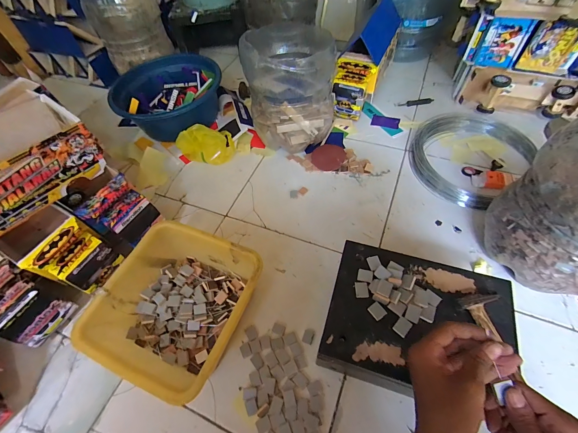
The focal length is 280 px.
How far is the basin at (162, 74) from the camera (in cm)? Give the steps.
Edges: (107, 100), (219, 100)
Actual span ~ 38.1 cm
Span in the image = 219 - 107 = 112 px
Depth = focal length * actual span / span in the image = 280 * 38.1 / 112 = 95.2 cm
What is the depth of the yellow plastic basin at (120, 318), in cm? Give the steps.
Edges: (208, 233), (127, 381)
Actual span ~ 33.4 cm
Span in the image = sqrt((208 - 127)**2 + (381 - 233)**2) = 169 px
Depth = focal length * actual span / span in the image = 280 * 33.4 / 169 = 55.3 cm
